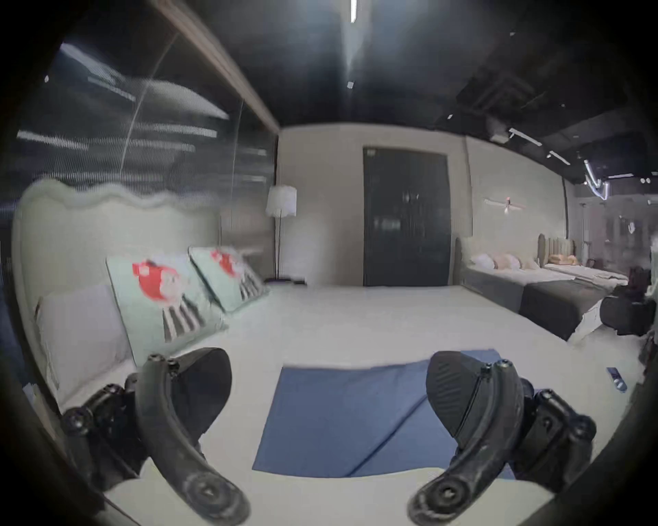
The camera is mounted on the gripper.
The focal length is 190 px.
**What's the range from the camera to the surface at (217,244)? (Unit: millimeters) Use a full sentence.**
The surface at (217,244) has a depth from the camera of 1398 millimeters.

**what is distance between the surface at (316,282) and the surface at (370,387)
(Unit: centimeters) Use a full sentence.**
The segment joining the surface at (316,282) and the surface at (370,387) has a length of 263.7 centimeters.

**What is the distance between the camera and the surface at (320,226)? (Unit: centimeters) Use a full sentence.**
The surface at (320,226) lies at roughly 290.6 centimeters from the camera.

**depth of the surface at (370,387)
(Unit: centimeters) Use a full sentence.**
In this image, the depth of the surface at (370,387) is roughly 39.8 centimeters.

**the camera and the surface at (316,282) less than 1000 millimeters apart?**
nope

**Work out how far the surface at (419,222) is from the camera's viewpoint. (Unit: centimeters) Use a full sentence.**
Looking through the camera, the surface at (419,222) is about 277.0 centimeters away.

